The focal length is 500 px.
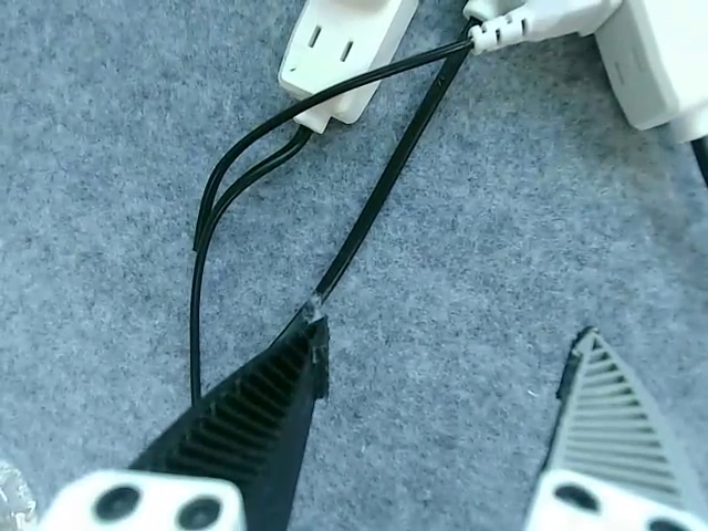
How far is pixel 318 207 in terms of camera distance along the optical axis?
0.575 ft

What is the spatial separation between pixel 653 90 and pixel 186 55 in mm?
154

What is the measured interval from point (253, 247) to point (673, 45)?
13.8 centimetres

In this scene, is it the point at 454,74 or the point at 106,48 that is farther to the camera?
the point at 106,48

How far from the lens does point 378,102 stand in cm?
17.0

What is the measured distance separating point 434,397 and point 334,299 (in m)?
0.05

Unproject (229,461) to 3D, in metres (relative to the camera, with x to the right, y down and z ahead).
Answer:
(-0.021, 0.033, 0.086)

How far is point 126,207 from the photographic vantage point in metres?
0.19

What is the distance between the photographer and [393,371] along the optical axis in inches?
6.68

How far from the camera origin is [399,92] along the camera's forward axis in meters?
0.17

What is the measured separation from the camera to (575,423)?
0.302 feet

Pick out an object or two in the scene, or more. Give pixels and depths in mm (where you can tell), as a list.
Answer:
- side socket (344, 50): 154 mm
- white block (664, 56): 125 mm
- black cord (382, 194)

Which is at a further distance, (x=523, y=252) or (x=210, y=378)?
(x=210, y=378)

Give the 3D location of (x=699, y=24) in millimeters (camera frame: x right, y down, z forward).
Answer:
(87, -61, 124)

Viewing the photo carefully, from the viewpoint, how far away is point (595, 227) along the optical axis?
0.16 m

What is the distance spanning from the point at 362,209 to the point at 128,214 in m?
0.09

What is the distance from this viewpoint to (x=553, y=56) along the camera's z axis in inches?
6.22
